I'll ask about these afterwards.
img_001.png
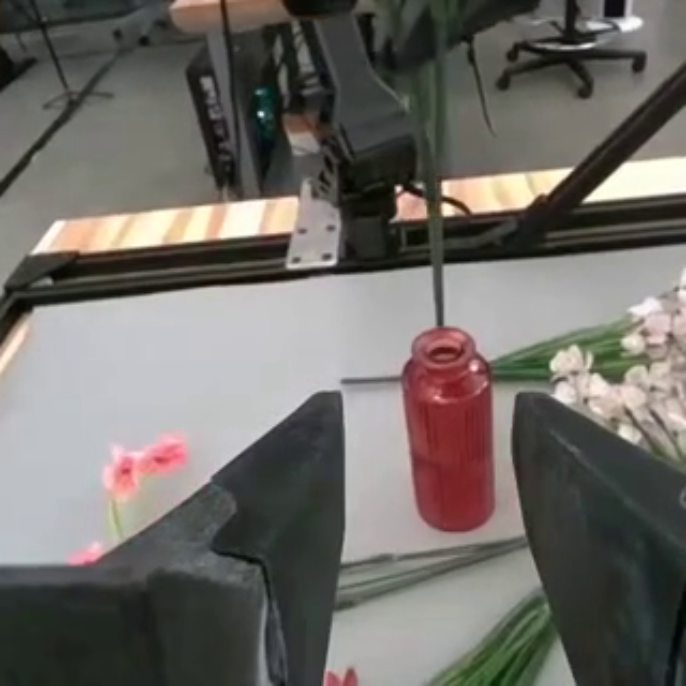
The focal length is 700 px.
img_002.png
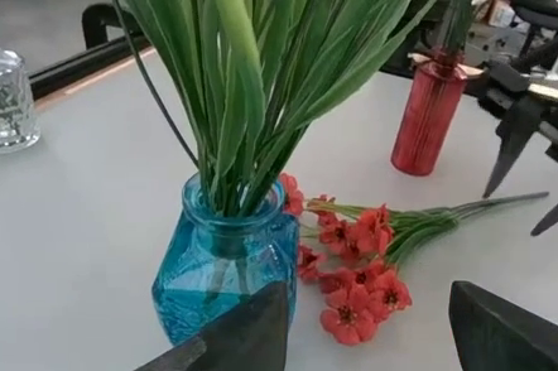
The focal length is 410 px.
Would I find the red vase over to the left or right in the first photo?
Right.

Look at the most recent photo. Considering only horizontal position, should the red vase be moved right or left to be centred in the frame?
Left.

